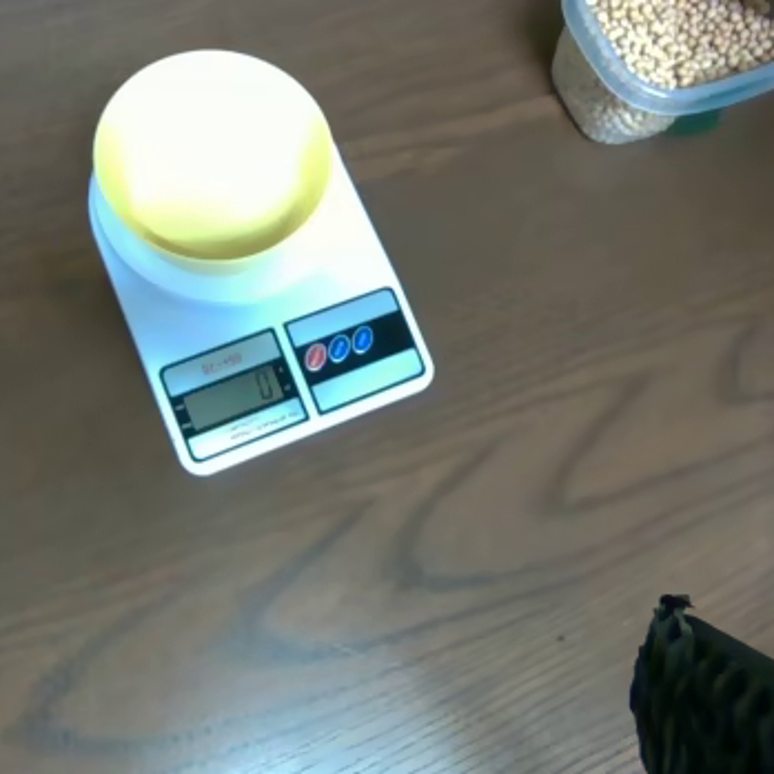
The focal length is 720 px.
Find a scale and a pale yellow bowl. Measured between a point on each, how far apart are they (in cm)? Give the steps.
Scale: pixel (280, 344), depth: about 40.1 cm
Pale yellow bowl: pixel (209, 134), depth: about 39.5 cm
Offset in the image plane: about 12.2 cm
Depth offset = 40.1 - 39.5 = 0.6 cm
Distance = sqrt(offset in the image plane^2 + depth offset^2) = sqrt(12.2^2 + 0.6^2) = 12.2 cm
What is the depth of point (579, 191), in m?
0.47
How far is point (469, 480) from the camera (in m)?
0.41
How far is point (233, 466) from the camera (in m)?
0.40
